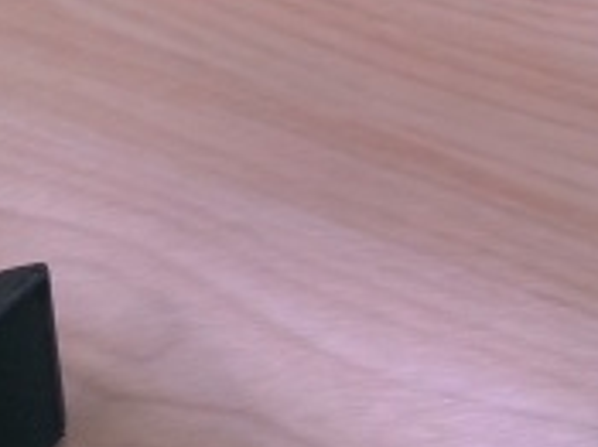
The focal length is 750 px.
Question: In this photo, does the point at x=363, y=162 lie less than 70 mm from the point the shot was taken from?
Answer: no

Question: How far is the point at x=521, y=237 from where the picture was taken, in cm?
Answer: 11.4 cm

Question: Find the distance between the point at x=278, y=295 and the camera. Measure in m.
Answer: 0.111 m

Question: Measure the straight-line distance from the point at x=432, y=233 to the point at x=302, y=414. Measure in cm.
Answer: 3.5 cm

